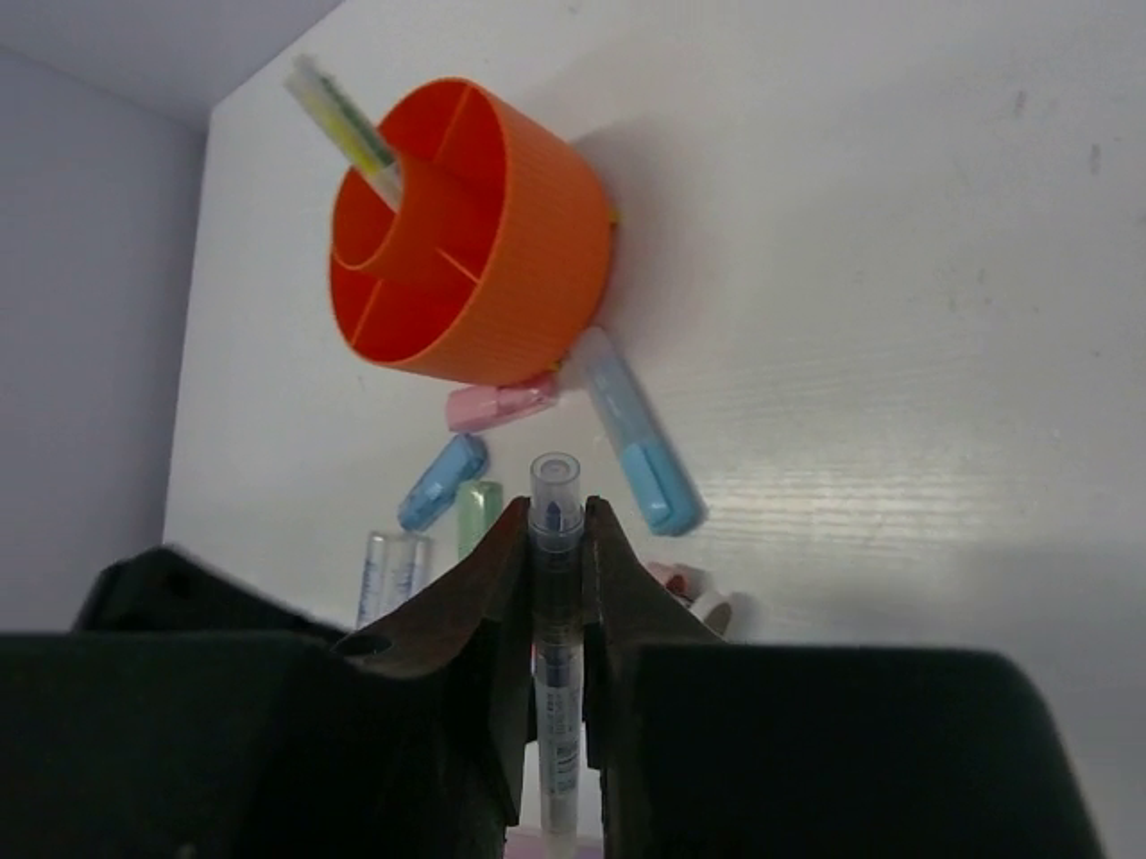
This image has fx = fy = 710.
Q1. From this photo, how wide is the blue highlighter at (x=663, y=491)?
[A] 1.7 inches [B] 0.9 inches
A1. [B] 0.9 inches

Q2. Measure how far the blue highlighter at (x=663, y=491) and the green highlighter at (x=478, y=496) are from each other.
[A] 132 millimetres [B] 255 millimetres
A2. [A] 132 millimetres

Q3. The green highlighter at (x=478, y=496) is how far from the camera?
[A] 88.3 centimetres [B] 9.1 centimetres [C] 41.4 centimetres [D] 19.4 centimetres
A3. [C] 41.4 centimetres

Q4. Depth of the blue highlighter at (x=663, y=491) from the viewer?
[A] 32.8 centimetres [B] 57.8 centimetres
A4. [A] 32.8 centimetres

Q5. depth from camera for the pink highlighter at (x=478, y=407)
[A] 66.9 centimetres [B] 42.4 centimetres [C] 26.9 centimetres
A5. [B] 42.4 centimetres

